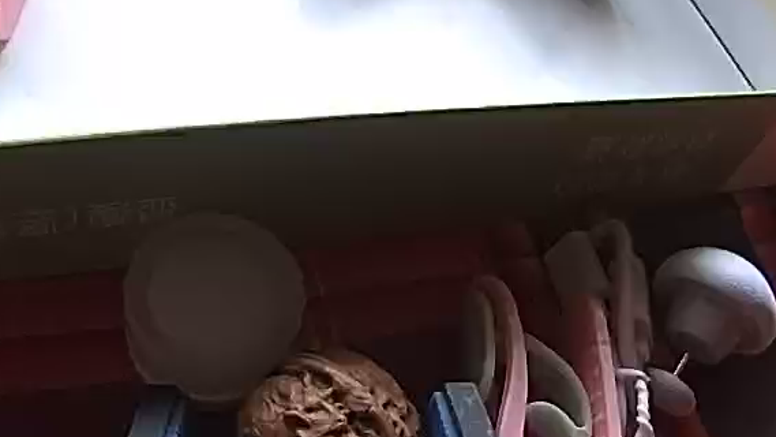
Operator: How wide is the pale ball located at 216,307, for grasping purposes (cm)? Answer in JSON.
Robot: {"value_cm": 2.7}
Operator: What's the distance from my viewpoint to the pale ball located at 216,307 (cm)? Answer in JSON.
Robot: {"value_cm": 12.2}
